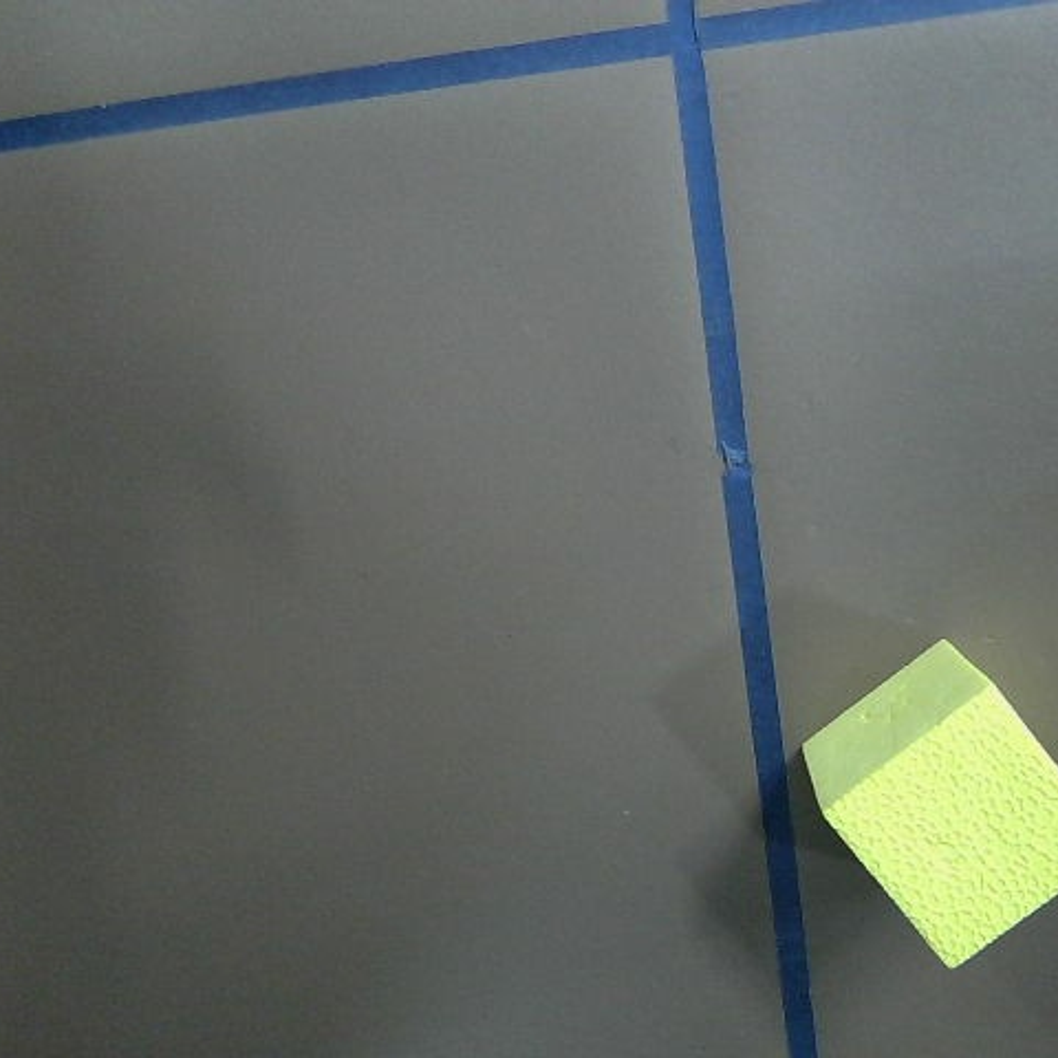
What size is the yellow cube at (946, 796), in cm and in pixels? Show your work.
Physical span: about 8.0 cm
Edge pixels: (866, 696), (1035, 908)
Apparent span = sqrt((1035 - 866)^2 + (908 - 696)^2) = 271 px
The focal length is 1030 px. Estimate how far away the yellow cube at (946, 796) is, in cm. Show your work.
Depth = focal length * physical span / apparent span = 1030 * 8.0 / 271 = 30.4 cm
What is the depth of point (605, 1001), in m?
0.35
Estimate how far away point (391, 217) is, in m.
0.33
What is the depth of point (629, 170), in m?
0.32
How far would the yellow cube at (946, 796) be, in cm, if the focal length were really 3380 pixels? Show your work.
Depth = focal length * physical span / apparent span = 3380 * 8.0 / 271 = 99.8 cm
